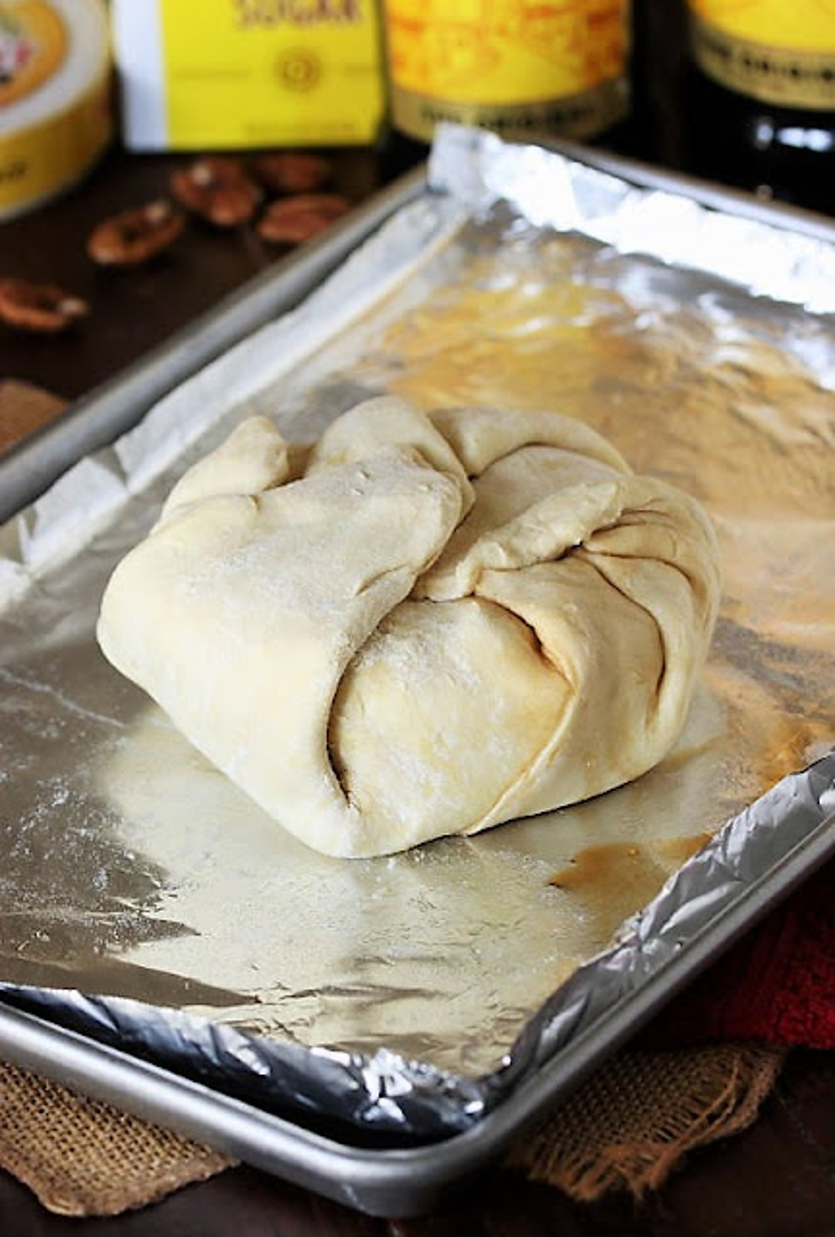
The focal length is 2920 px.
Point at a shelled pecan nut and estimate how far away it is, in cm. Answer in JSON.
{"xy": [136, 234], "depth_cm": 99.4}
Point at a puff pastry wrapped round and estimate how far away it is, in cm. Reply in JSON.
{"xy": [418, 619], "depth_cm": 69.1}
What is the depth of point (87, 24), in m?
1.028
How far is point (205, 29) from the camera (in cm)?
102.8
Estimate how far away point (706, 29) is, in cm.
95.4
